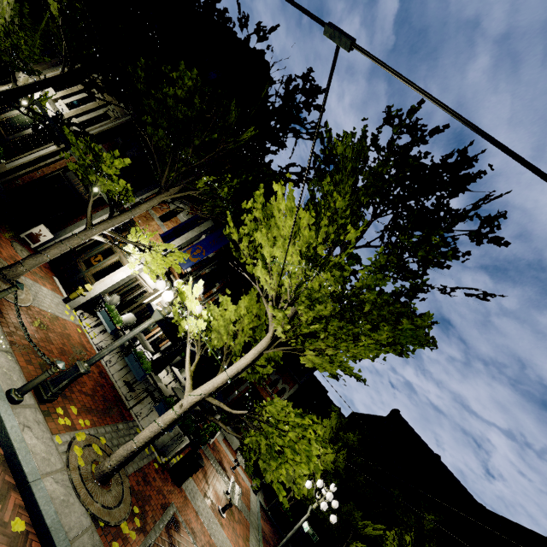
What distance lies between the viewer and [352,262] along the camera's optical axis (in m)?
5.04

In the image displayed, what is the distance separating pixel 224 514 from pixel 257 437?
7.46 meters

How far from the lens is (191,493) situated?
28.3ft

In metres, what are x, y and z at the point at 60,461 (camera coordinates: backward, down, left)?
(-4.68, 3.22, 3.65)

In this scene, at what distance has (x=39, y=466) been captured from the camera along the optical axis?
4254 mm

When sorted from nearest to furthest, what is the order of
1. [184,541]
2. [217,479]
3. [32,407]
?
1. [32,407]
2. [184,541]
3. [217,479]

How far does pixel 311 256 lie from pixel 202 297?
12.4 metres

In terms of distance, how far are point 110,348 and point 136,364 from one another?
3.43m

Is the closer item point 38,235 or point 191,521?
point 191,521

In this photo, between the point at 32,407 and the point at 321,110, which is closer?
the point at 321,110

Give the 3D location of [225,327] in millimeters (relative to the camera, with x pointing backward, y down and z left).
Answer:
(-6367, 1263, 1124)

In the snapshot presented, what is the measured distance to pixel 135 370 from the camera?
870 centimetres

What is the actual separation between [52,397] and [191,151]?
6494 mm

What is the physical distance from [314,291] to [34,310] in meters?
7.62

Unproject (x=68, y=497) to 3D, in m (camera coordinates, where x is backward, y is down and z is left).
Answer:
(-4.36, 3.57, 3.26)

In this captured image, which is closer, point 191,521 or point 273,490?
point 191,521

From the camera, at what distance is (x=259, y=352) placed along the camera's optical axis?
5898 millimetres

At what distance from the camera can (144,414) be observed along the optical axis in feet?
30.5

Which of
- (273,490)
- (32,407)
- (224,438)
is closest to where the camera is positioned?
(32,407)

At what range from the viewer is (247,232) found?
681 cm

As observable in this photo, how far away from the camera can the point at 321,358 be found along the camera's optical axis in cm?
574

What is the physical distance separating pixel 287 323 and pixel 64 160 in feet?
44.8

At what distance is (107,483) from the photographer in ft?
17.3
